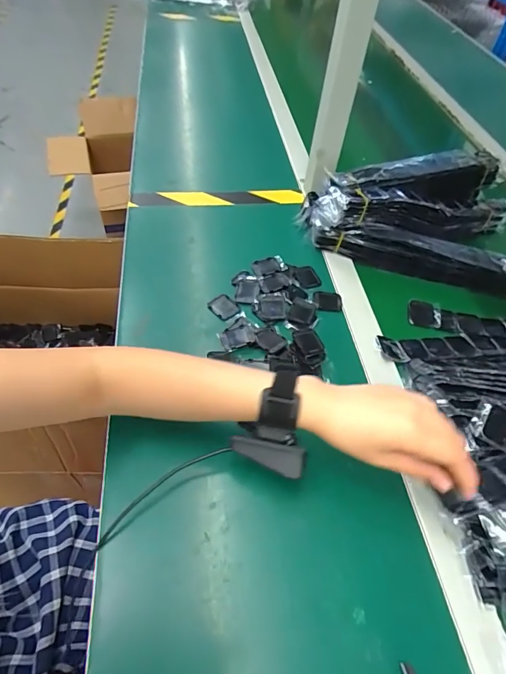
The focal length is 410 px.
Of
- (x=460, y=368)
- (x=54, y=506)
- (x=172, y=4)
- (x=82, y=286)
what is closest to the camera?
(x=460, y=368)

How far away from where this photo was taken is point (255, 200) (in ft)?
2.333

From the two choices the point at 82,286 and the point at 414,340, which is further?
the point at 82,286

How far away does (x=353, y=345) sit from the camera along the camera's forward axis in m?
0.522

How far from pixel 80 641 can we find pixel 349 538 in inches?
14.10

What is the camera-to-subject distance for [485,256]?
578mm

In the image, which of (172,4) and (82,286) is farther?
(172,4)

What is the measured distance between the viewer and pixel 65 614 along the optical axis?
46.8 centimetres

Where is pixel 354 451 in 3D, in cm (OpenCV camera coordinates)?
(8.6, 9.7, 34.2)

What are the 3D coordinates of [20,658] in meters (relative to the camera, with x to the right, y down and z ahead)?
(-0.243, 0.337, 0.425)

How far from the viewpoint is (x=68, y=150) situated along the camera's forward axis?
5.217 ft

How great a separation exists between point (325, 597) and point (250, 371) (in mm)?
209

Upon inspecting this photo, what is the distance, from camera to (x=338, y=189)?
1.927ft

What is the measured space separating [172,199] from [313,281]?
0.296m

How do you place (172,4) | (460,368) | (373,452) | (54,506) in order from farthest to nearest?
(172,4)
(54,506)
(460,368)
(373,452)

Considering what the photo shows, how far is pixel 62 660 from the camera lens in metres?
0.484

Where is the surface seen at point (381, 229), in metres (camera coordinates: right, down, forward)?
(0.191, -0.160, 0.602)

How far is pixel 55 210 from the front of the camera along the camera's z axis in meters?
1.846

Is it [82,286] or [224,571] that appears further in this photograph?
[82,286]

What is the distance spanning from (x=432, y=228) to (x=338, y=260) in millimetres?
176

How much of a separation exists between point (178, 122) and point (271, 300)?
0.733 metres

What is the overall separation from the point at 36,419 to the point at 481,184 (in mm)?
759

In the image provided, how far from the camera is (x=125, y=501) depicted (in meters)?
0.384
